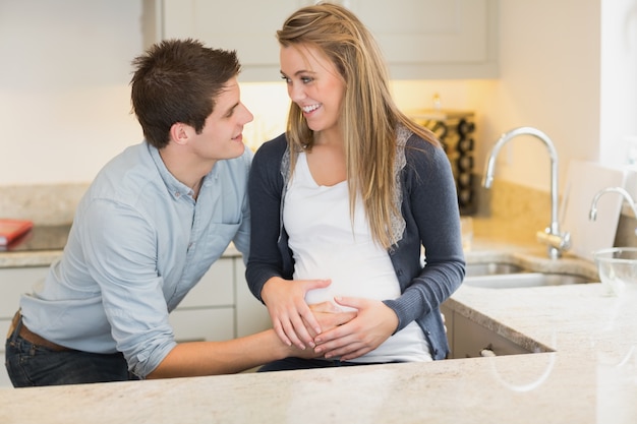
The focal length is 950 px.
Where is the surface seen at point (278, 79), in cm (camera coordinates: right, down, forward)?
(-14, -45, 321)

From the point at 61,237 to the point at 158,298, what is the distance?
132 centimetres

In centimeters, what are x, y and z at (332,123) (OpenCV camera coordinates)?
(3, -19, 204)

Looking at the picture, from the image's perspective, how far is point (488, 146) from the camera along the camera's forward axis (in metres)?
3.57

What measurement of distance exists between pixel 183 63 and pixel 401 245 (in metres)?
0.60

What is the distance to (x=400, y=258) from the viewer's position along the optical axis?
2.04 m

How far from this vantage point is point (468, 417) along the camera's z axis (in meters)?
1.40

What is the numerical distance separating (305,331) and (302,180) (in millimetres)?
354

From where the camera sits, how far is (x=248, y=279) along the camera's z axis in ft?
7.04

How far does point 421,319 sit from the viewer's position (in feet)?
6.73

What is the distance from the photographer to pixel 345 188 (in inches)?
80.6

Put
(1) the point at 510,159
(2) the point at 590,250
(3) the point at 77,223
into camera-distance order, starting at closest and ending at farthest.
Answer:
1. (3) the point at 77,223
2. (2) the point at 590,250
3. (1) the point at 510,159

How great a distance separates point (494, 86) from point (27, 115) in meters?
1.68

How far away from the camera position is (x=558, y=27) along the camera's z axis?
2965 millimetres

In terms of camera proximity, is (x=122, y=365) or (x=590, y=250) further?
(x=590, y=250)

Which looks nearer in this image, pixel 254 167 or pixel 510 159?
pixel 254 167

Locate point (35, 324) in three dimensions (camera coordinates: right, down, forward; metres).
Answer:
(-0.65, 0.26, 2.18)

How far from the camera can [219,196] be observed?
2.14 metres

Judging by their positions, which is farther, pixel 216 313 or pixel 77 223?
pixel 216 313

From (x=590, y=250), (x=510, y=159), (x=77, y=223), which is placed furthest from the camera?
(x=510, y=159)

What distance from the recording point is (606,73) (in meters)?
2.74

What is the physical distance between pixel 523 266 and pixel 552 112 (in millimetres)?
533

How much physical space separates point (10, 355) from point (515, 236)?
1.70 m
